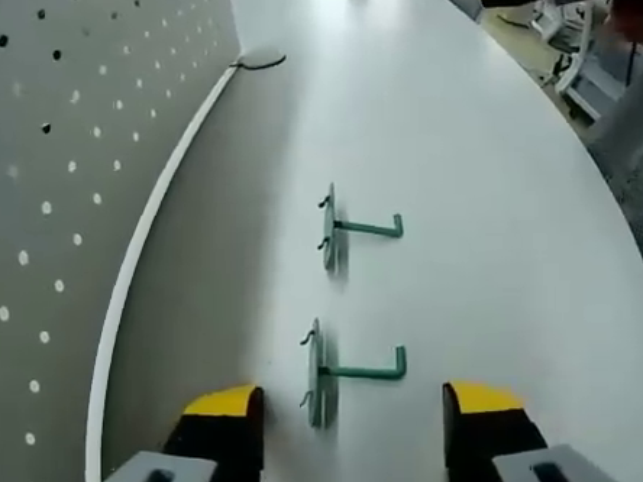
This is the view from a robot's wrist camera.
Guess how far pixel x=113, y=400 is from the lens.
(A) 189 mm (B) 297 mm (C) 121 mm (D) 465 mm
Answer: C
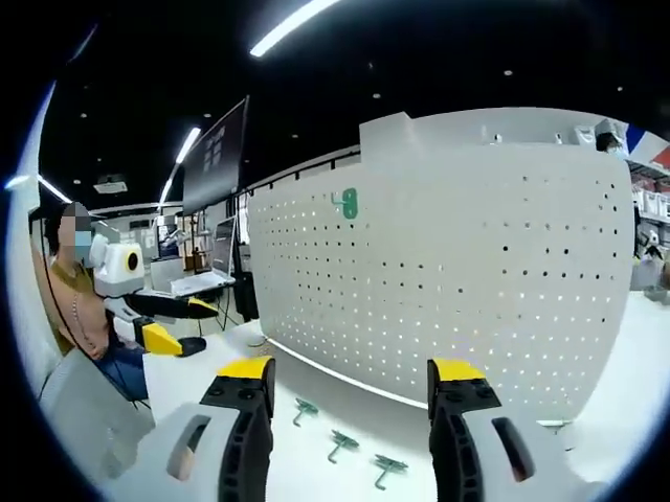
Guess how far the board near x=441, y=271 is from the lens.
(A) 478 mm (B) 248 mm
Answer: B
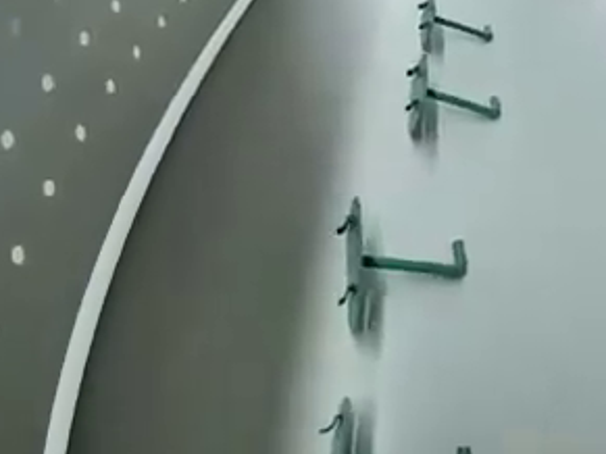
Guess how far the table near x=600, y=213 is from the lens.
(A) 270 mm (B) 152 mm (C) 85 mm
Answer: B
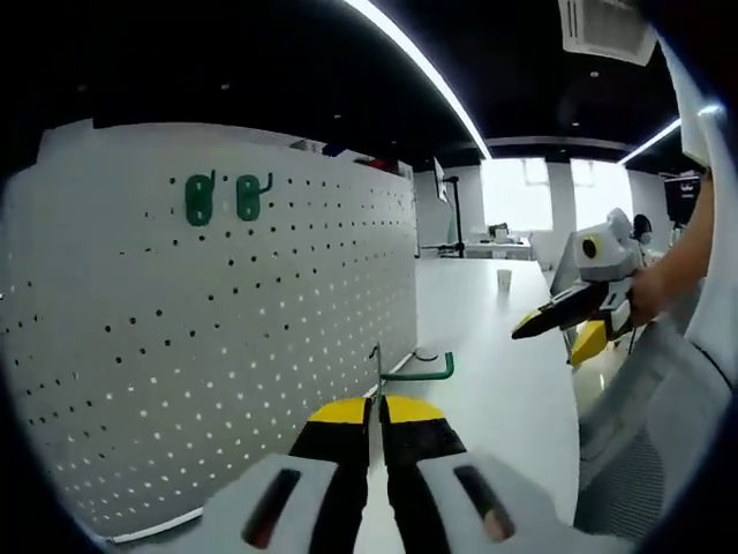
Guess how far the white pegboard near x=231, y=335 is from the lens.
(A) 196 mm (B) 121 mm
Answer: A
